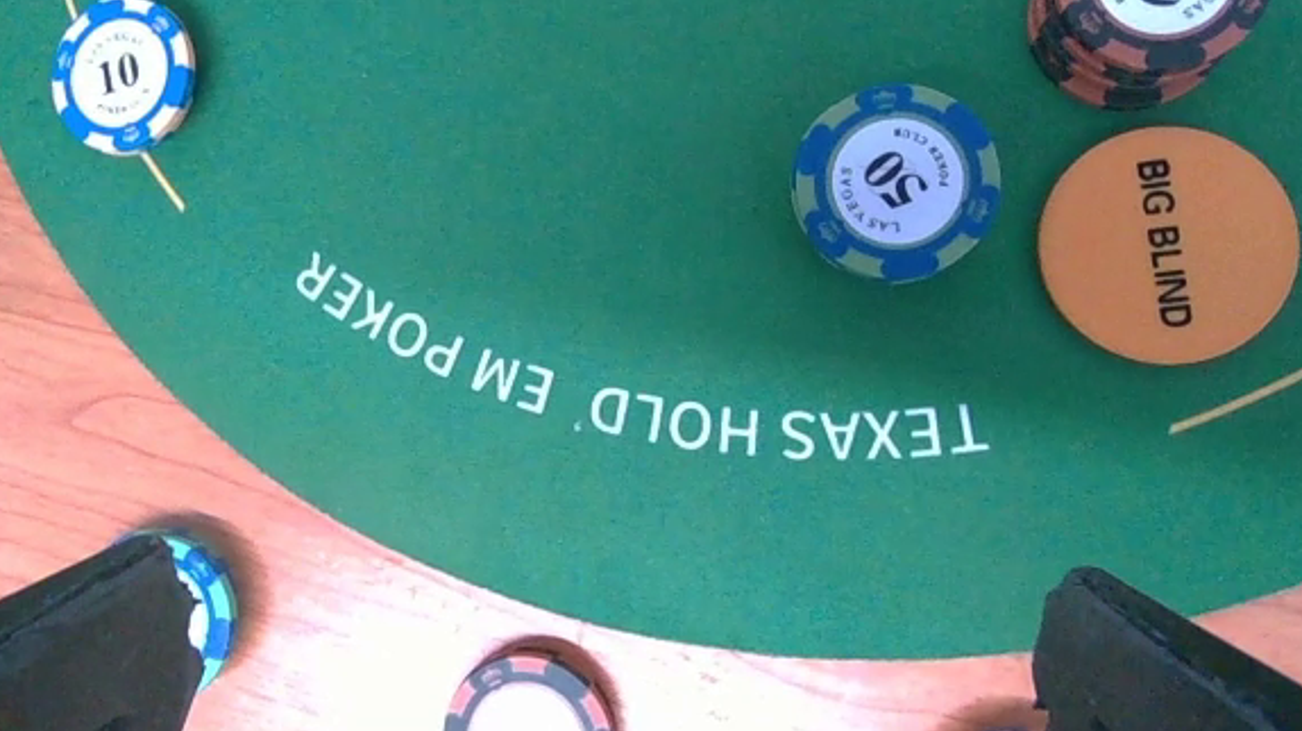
- With the gripper camera view in mind, would the blue disc at x=894, y=171 be narrower than 2.8 in? Write 1 for yes and 0 for no.
= 1
- From the blue disc at x=894, y=171, in which camera directions and by how much does the orange disc at x=1167, y=232 lie? Left/right, up/down, forward/back please. (Unit: inches) Positive means right and down and forward.
= [2.2, 0.5, 0.1]
